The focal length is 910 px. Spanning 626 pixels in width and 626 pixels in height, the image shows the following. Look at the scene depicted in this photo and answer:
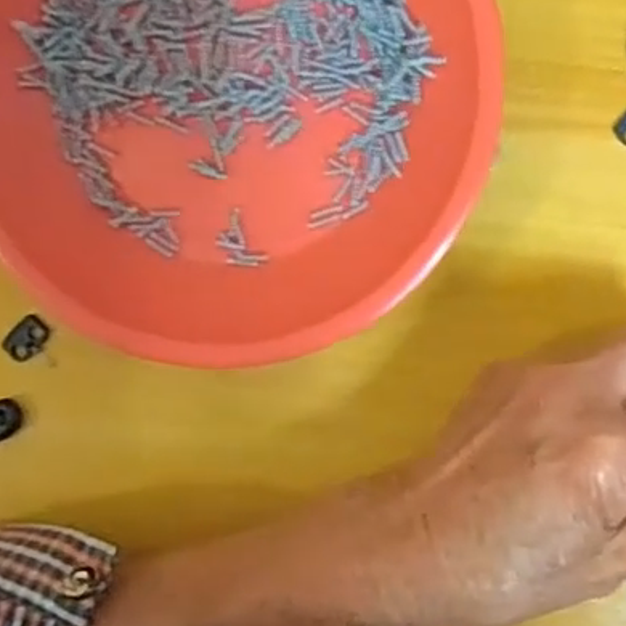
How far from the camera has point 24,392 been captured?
0.362 m

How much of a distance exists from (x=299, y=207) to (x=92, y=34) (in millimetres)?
100

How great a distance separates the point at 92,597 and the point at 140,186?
148 mm

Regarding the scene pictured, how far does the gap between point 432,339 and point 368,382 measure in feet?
0.096

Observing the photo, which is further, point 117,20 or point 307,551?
point 117,20

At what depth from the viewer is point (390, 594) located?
0.279 metres

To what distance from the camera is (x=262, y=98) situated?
1.100ft

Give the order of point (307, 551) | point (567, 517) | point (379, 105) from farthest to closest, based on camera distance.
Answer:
point (379, 105)
point (307, 551)
point (567, 517)

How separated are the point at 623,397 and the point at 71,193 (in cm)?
21.1

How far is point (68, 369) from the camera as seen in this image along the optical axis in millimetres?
357

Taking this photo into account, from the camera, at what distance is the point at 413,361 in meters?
0.344

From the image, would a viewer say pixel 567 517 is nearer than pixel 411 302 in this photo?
Yes

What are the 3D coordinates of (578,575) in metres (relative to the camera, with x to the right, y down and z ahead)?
(0.081, 0.080, 0.273)

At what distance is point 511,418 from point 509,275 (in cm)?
8.0

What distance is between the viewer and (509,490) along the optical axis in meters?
0.269

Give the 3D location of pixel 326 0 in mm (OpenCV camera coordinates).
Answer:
(5, -113, 328)

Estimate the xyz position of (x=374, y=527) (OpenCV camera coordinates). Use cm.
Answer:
(2.0, 6.8, 28.8)

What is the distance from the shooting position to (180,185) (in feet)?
1.133

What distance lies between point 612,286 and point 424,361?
7.5 centimetres

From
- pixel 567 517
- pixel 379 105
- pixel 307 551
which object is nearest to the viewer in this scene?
pixel 567 517

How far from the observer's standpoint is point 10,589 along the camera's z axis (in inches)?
12.59

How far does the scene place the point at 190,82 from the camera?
0.339 meters
